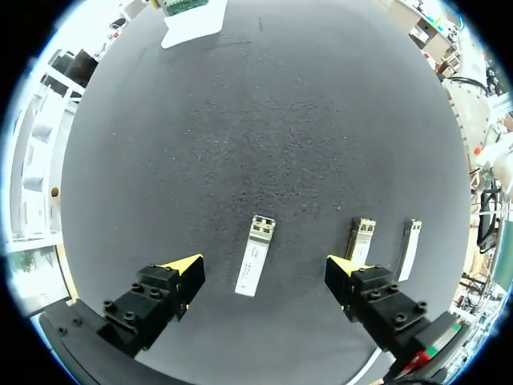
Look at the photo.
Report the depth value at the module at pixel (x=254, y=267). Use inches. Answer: Around 4.0 in
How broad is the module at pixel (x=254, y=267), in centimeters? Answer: Around 1.4 cm
